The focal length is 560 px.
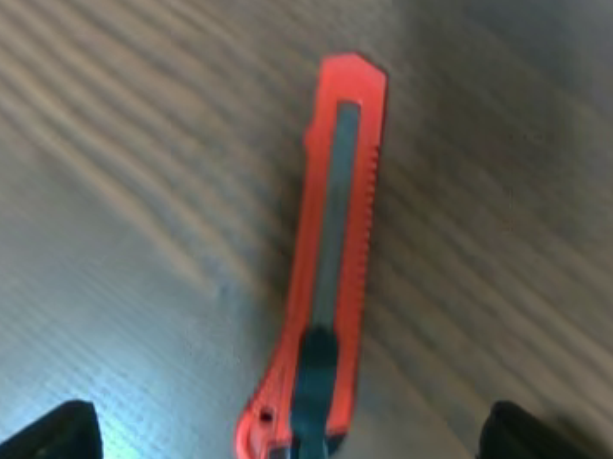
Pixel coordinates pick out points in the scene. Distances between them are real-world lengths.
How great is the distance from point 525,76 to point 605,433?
0.133 meters

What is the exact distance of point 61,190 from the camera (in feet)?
0.635

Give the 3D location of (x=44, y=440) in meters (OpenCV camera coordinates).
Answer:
(-0.037, 0.030, 0.076)

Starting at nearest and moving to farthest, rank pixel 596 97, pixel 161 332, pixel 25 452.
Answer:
pixel 25 452
pixel 161 332
pixel 596 97

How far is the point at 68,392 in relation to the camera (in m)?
0.187

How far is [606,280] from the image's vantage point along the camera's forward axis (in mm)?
207

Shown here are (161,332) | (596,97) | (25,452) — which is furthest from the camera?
(596,97)

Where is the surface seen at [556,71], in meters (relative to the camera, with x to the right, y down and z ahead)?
(0.094, -0.059, 0.214)

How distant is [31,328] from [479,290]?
157 mm

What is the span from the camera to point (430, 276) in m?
0.202

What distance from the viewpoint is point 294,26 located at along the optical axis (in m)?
0.207

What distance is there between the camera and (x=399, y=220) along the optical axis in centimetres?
20.3

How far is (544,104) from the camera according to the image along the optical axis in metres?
0.212

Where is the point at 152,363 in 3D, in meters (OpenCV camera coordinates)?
(-0.053, 0.046, 0.191)

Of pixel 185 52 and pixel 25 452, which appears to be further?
pixel 185 52

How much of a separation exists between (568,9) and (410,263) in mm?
116

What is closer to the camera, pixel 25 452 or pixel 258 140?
pixel 25 452

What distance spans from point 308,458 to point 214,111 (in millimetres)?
124

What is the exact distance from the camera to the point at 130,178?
0.643 feet

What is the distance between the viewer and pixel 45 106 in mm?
196

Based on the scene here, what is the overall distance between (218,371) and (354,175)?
0.082 meters

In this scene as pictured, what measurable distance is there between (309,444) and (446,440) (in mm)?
50
